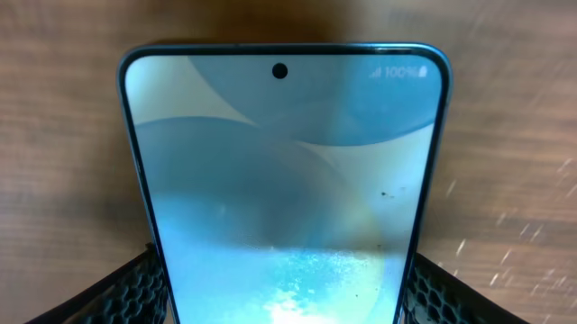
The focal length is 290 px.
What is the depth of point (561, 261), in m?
0.096
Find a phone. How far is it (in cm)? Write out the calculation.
Position in the image: (285, 131)
Edge pixels: (140, 183), (428, 183)
Apparent size = 428 - 140 = 288 px
Physical size ≈ 7.4 cm
Depth = focal length · physical size / apparent size = 290 · 7.4 / 288 = 7.5 cm
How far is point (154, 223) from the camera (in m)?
0.080
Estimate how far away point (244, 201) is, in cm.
7.6
